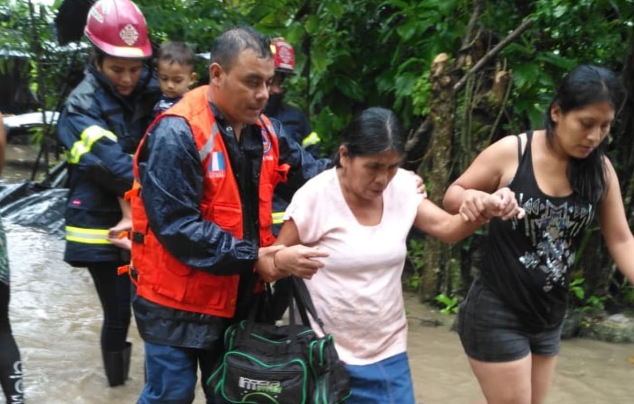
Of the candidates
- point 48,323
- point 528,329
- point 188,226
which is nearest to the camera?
point 188,226

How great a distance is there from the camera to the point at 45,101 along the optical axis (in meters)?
8.30

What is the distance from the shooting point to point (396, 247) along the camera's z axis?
284 centimetres

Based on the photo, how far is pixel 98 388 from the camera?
4.41 metres

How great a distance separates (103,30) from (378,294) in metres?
1.98

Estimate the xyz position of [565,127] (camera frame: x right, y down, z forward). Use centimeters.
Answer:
(87, -26, 301)

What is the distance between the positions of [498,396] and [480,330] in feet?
0.82

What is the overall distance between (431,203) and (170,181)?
943 mm

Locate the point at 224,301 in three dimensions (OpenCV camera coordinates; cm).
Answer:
(-30, 33, 286)

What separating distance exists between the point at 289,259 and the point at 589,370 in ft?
9.88

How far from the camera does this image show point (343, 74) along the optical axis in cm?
677

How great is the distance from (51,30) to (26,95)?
5.29m

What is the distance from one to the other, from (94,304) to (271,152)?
3.29 m

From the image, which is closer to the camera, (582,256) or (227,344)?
(227,344)

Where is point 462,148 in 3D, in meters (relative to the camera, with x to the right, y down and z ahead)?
(0.99, -0.36, 5.87)

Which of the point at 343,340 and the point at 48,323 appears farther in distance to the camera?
the point at 48,323

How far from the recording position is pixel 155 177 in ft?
8.83

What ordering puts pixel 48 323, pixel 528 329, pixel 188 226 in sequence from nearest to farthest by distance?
pixel 188 226, pixel 528 329, pixel 48 323

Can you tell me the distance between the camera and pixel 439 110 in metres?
5.85

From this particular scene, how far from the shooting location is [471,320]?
3.24 meters

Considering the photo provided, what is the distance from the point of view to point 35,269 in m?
6.68

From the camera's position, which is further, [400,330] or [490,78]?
[490,78]

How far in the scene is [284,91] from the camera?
6.59 metres
